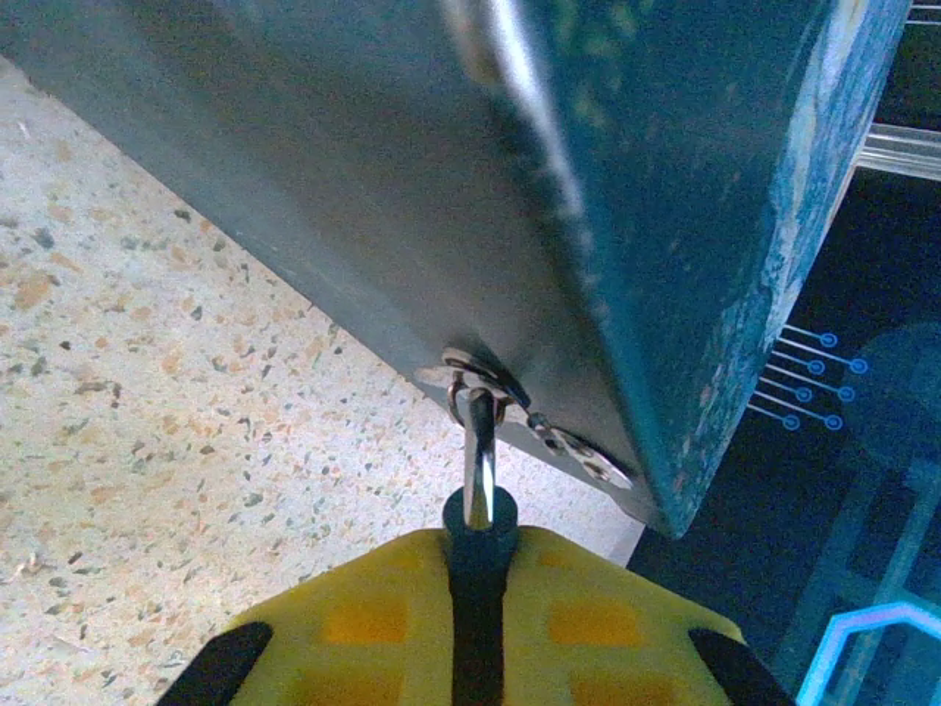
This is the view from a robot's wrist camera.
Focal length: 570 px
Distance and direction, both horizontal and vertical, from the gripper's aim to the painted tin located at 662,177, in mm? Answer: 14 millimetres right, 65 millimetres up
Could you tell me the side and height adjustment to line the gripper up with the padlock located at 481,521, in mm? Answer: 0 millimetres right, 16 millimetres up
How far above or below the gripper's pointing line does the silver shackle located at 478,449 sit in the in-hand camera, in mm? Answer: 23 millimetres up
